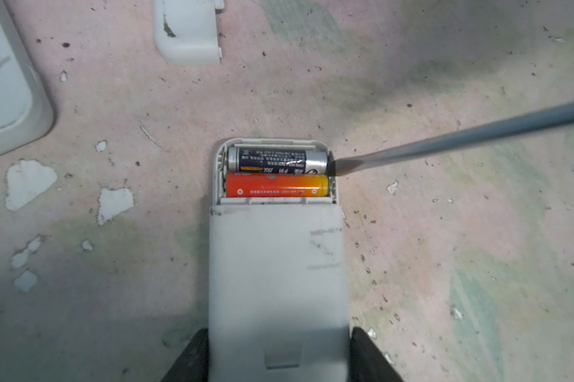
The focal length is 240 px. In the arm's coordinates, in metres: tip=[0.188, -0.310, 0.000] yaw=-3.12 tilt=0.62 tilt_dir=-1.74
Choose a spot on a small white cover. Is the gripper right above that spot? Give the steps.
Small white cover: at (187, 16)
Going straight down, the gripper lands at: (276, 339)
Error right in the picture: about -0.038 m
Error up in the picture: about 0.125 m
Picture right, in the arm's axes = (cos(yaw), sin(yaw)) = (cos(-3.12), sin(-3.12)) = (-1.000, -0.022)
Picture up, in the arm's axes = (-sin(yaw), cos(yaw)) = (0.022, -1.000)
Move = error right * picture right + error up * picture up = -0.038 * (-1.000, -0.022) + 0.125 * (0.022, -1.000) = (0.041, -0.124) m
Goal = tip + move = (0.188, -0.310) + (0.041, -0.124) = (0.229, -0.434) m
Distance to move = sqrt(0.041^2 + (-0.124)^2) = 0.131 m
Lined up (within 0.02 m)? 0.131 >= 0.02, so no
